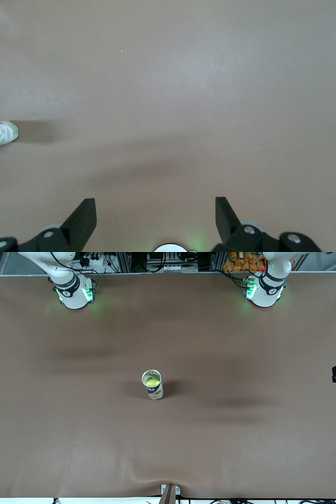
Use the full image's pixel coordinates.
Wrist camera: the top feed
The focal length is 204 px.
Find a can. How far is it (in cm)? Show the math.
Position in the image: (7, 133)
Opposite edges: (9, 121), (9, 142)
Size in the image = 142 - 121 = 21 px
True size ≈ 7.1 cm
Depth = focal length · true size / size in the image = 204 · 7.1 / 21 = 69.0 cm
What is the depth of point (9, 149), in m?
0.695
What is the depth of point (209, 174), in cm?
68.9
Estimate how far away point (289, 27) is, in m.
0.616
